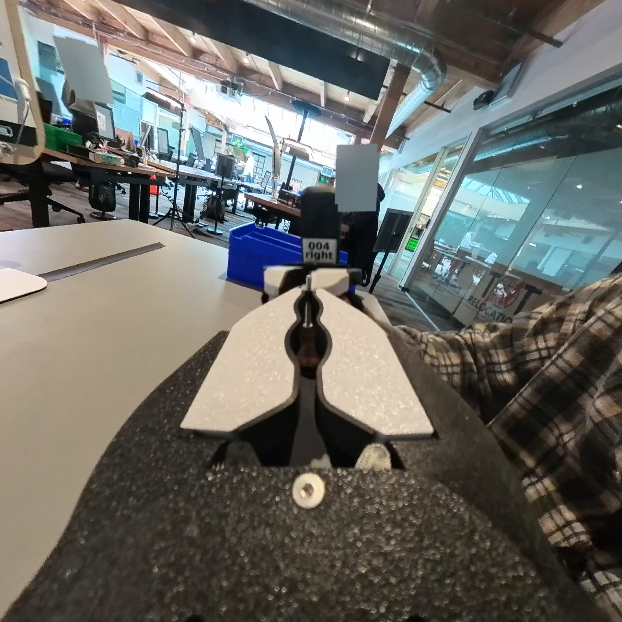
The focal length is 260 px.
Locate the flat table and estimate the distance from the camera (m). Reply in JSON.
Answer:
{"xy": [84, 319], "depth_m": 0.313}

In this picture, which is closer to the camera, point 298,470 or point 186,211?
point 298,470

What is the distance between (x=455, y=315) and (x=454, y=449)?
358.7 cm

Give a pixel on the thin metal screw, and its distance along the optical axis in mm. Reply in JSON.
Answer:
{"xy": [307, 303], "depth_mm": 126}

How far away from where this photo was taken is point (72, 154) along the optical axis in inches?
68.95

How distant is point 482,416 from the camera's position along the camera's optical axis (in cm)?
40.3

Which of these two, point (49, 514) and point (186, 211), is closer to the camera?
point (49, 514)

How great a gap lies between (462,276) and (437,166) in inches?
100.14

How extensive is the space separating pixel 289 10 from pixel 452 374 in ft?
13.89

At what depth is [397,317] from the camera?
10.053 feet

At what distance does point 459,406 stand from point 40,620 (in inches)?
3.45

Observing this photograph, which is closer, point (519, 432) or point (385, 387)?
point (385, 387)

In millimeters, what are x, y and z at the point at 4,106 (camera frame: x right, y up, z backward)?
(-341, 228, -290)

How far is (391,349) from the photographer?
0.09 meters

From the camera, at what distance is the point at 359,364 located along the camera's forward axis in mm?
83

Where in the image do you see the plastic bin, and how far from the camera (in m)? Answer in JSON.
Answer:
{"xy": [249, 252], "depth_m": 0.547}

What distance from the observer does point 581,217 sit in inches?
75.41

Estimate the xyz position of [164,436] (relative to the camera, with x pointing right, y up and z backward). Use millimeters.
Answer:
(-35, -30, -61)

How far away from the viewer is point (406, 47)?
292.4cm

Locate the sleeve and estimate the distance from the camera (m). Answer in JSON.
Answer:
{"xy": [538, 387], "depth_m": 0.325}

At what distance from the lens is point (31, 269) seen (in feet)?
1.23
